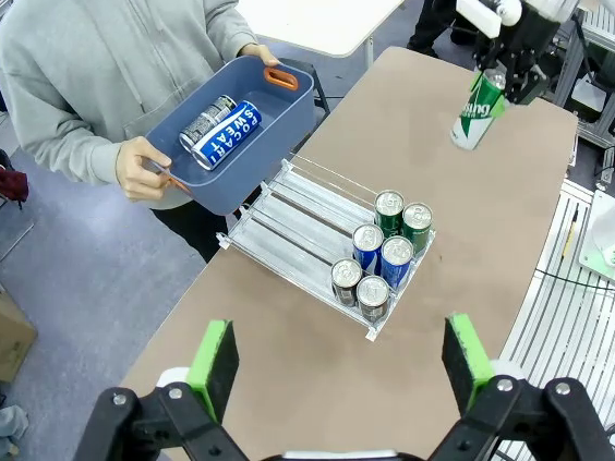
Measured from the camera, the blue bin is 75 centimetres away.
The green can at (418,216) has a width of 5 centimetres.
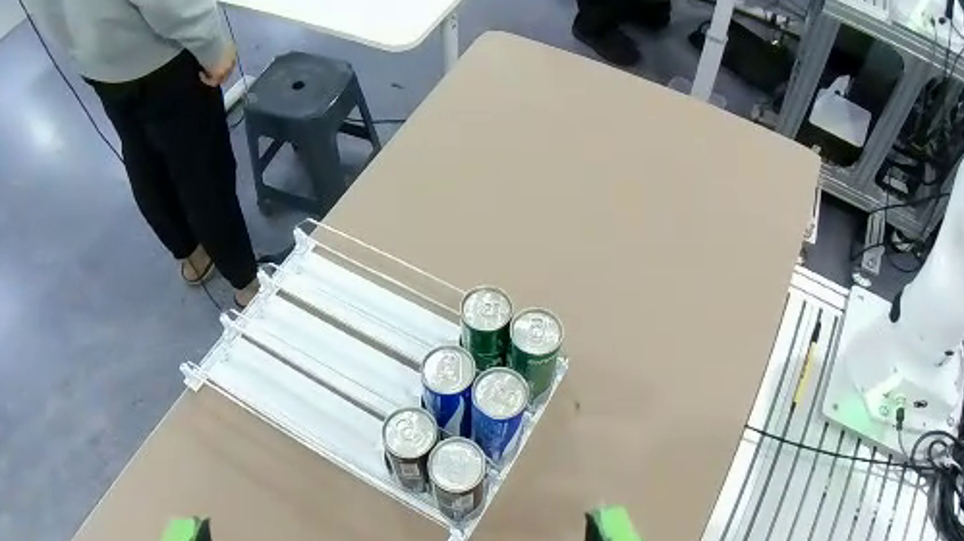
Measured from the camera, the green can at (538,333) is 65 centimetres away.
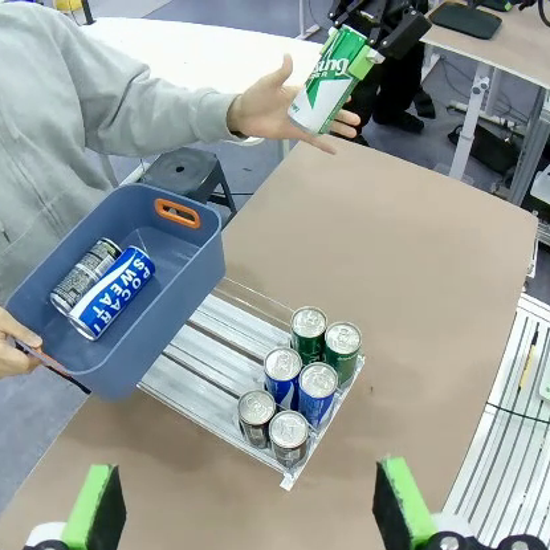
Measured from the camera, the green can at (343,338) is 65 centimetres away.
